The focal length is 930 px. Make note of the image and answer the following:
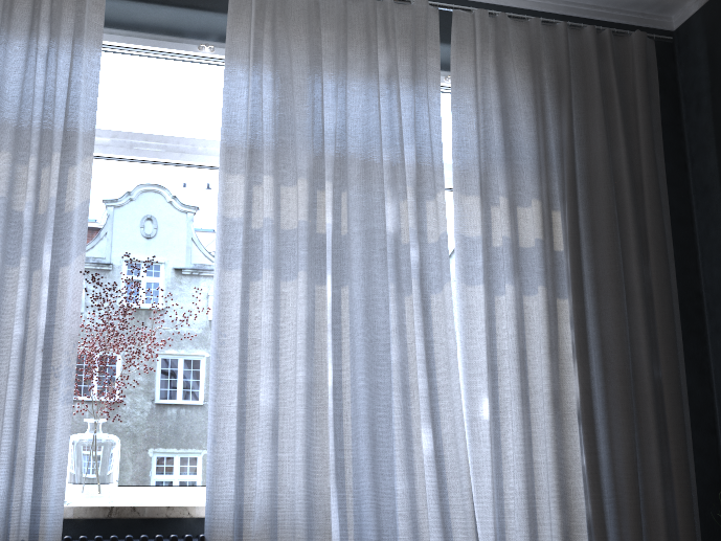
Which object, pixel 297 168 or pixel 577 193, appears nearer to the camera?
pixel 297 168

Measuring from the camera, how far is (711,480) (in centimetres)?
368

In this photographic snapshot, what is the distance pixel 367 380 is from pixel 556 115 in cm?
137

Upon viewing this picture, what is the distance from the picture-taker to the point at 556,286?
11.4 ft

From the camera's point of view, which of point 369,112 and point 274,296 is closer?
point 274,296

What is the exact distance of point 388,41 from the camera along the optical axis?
3.59 m

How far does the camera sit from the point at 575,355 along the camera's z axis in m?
3.47

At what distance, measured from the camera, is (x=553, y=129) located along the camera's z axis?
12.2 feet

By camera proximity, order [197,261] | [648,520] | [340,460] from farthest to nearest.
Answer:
[197,261] > [648,520] > [340,460]

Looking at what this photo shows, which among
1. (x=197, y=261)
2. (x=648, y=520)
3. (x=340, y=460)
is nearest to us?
(x=340, y=460)

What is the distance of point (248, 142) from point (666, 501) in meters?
1.99

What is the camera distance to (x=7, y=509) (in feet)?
9.21

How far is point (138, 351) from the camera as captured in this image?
3448 mm

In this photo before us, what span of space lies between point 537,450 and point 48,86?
6.94ft

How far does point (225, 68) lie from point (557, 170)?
135 centimetres

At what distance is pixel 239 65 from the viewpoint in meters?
3.44

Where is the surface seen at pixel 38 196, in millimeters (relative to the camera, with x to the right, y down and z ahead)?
(-1057, -244, 3059)

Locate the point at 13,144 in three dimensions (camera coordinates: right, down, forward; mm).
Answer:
(-1167, -422, 3134)

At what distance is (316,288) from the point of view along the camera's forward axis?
323 centimetres

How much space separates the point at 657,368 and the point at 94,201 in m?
2.25

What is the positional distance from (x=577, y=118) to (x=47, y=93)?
6.68 ft

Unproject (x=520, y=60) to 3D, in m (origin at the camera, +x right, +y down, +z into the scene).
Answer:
(0.65, -0.86, 3.77)
